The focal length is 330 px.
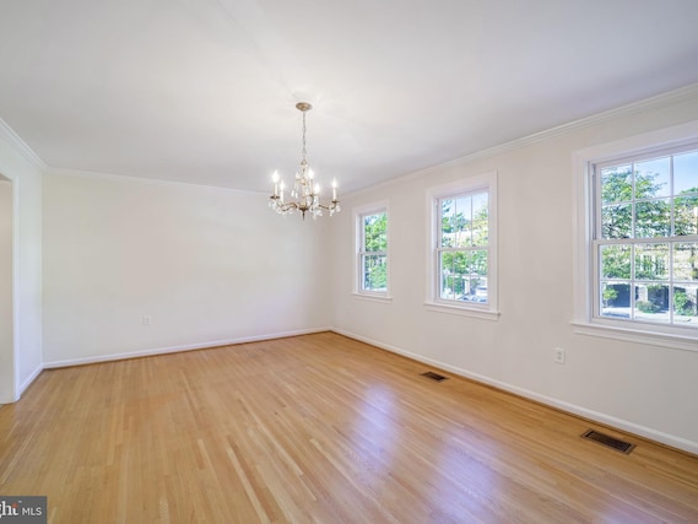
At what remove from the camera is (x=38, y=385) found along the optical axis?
3.66 meters

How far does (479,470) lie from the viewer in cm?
212

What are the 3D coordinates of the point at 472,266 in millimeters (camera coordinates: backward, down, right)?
(-3838, 58, 1456)

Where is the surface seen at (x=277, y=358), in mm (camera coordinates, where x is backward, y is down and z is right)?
(-4612, 1353, -988)

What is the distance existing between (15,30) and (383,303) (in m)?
4.45

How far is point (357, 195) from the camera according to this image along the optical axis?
18.5 feet

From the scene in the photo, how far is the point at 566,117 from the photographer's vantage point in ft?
9.00

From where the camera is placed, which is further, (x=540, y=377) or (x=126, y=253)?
(x=126, y=253)

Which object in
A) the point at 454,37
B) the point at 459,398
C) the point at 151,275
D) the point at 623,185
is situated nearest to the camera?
the point at 454,37

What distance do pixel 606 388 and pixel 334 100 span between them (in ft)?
10.4

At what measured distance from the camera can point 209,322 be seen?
5.25 meters

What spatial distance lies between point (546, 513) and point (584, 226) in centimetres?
219

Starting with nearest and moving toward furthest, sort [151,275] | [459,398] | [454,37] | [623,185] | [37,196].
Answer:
1. [454,37]
2. [623,185]
3. [459,398]
4. [37,196]
5. [151,275]

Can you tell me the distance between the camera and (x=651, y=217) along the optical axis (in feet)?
8.31

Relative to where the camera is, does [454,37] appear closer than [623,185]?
Yes

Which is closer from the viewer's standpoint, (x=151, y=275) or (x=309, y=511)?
(x=309, y=511)

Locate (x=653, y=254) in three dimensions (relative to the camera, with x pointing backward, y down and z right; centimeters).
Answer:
(-252, -6, 237)

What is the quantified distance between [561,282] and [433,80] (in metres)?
2.11

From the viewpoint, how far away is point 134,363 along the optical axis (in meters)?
4.45

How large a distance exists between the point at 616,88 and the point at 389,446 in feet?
9.95

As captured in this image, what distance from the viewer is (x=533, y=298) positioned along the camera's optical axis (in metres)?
3.19

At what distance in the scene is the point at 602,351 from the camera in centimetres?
270

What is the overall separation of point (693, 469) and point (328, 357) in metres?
3.58
